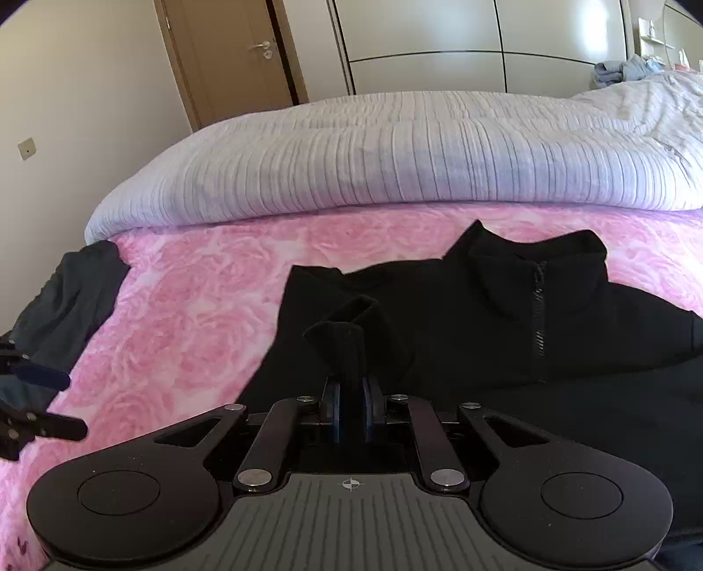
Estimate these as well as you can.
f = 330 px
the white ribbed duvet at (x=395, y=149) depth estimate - 44.7 cm.
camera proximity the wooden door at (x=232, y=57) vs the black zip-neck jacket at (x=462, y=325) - The black zip-neck jacket.
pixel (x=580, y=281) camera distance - 26.0 cm.
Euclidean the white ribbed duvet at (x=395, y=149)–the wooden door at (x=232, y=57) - 193.4 cm.
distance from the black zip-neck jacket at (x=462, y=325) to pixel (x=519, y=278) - 7.1 cm.
